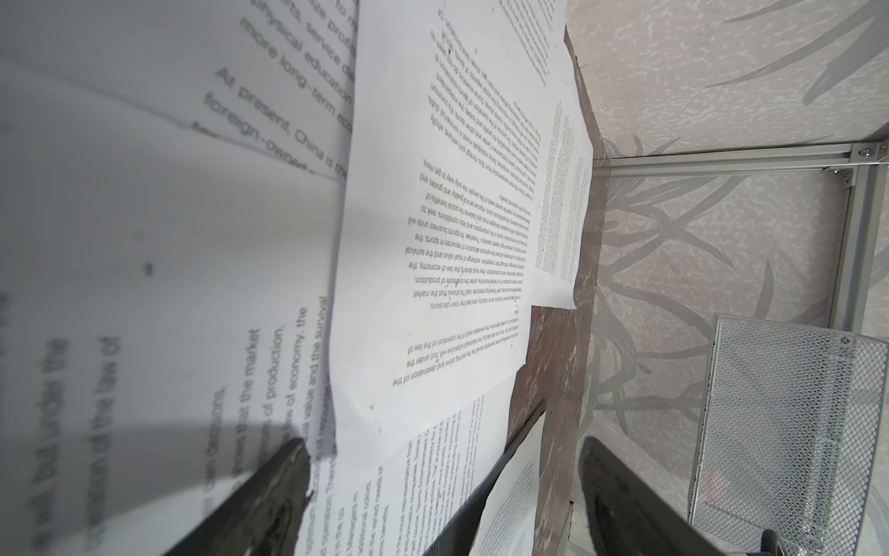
Q1. How far are the fingers' ends from the paper at (504, 535)? Answer in a sentence.
A1. The paper at (504, 535) lies roughly 26 cm from the fingertips.

Q2. how much further forward from the fingertips to the sheet at (566, 153)
Answer in a sentence.
A2. Measured along the approach axis, the fingertips are short of the sheet at (566, 153) by 27 cm.

Q3. What planar nudge makes the fingers point straight at the sheet at (566, 153)? Answer in a sentence.
A3. Relative to where the gripper currently aims, the sheet at (566, 153) lies 13 cm to the right and 5 cm up.

